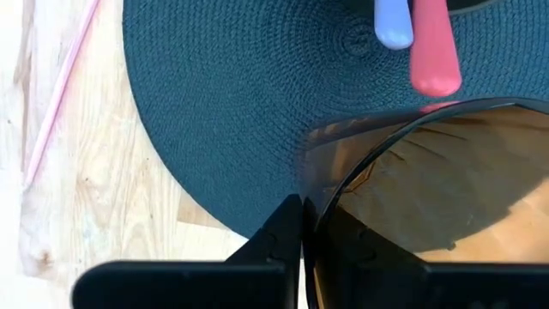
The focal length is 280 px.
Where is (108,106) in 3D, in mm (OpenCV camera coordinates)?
(-141, -41, 234)

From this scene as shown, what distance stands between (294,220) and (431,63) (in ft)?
0.284

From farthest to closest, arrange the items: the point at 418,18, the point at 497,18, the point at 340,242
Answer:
the point at 497,18 → the point at 418,18 → the point at 340,242

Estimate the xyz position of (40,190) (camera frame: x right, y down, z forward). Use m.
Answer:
(-0.208, 0.031, 0.244)

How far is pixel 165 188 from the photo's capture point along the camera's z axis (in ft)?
0.794

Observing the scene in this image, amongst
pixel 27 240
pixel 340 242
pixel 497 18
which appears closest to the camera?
pixel 340 242

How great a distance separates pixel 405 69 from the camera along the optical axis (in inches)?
8.80

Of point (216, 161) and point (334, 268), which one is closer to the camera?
point (334, 268)

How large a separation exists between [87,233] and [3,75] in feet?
0.497

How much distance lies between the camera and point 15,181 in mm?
243

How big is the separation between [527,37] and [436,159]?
0.597 ft

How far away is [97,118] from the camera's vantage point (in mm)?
235

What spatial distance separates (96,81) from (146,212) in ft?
0.392

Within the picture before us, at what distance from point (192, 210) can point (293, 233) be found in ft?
0.624

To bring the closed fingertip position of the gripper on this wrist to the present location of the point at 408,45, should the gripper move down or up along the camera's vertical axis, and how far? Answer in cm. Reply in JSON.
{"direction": "up", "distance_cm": 6.8}

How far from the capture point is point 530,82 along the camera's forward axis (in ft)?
0.728

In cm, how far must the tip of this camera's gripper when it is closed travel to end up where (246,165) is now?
13.0

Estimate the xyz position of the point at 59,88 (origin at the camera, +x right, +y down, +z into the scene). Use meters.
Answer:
(-0.182, -0.056, 0.233)

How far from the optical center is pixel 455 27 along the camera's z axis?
0.219 meters

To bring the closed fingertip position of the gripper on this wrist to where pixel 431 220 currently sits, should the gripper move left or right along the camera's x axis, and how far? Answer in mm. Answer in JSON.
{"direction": "right", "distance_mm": 65}

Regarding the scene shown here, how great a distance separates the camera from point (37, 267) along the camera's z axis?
0.252m

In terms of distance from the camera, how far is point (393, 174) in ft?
0.438

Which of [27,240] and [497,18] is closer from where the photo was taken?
[497,18]

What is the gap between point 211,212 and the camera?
24.0 centimetres

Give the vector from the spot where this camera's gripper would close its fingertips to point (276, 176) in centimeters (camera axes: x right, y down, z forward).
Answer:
(-0.9, -0.1, 12.6)

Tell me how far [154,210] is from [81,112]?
0.104 meters
